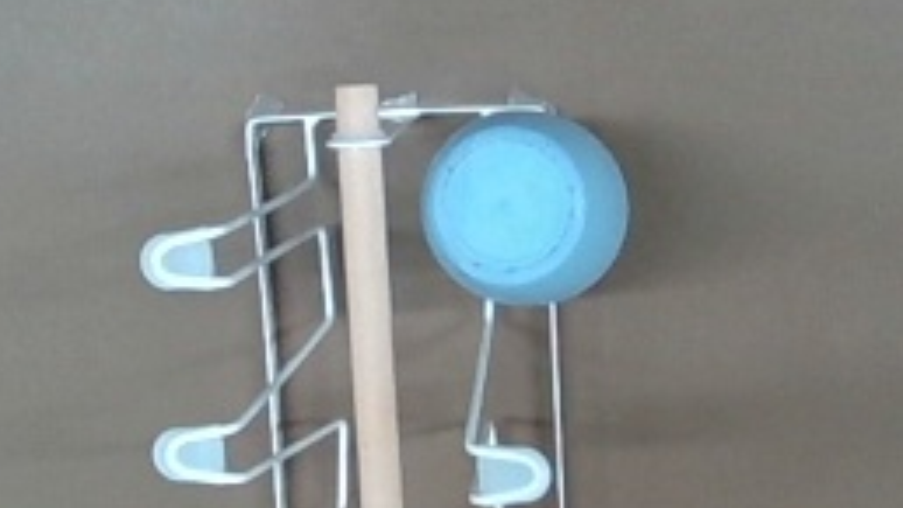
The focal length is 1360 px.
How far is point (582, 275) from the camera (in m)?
0.476
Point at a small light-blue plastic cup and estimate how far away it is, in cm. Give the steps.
Pixel: (523, 204)
Opposite edges: (525, 113), (525, 303)
Size in the image = 303 − 113 = 190 px
Physical size ≈ 6.3 cm
Distance = focal length × physical size ÷ size in the image = 1360 × 6.3 ÷ 190 = 45.1 cm
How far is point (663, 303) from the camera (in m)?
0.611
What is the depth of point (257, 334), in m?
0.613
